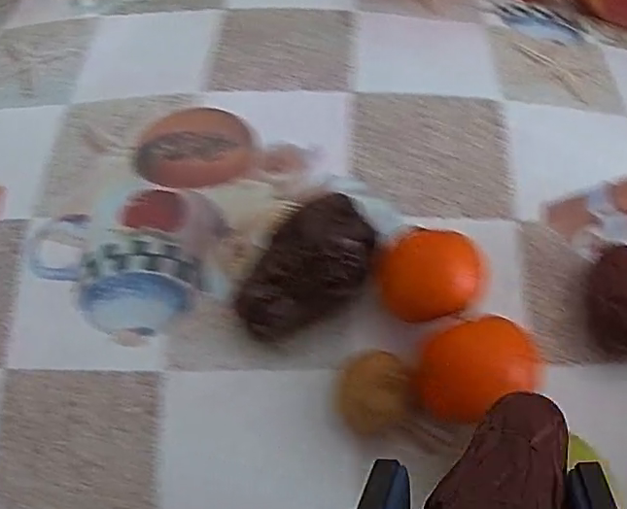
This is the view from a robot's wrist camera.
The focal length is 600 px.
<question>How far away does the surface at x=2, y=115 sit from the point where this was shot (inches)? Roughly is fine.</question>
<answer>10 inches</answer>
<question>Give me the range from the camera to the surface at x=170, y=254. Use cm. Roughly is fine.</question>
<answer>23 centimeters</answer>
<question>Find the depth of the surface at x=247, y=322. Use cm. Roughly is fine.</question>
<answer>20 centimeters</answer>
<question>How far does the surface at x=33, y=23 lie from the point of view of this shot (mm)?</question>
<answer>297 millimeters</answer>
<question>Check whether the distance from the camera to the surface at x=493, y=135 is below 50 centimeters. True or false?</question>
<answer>True</answer>
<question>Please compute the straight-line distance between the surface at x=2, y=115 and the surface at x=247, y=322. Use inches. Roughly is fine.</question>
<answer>7 inches</answer>
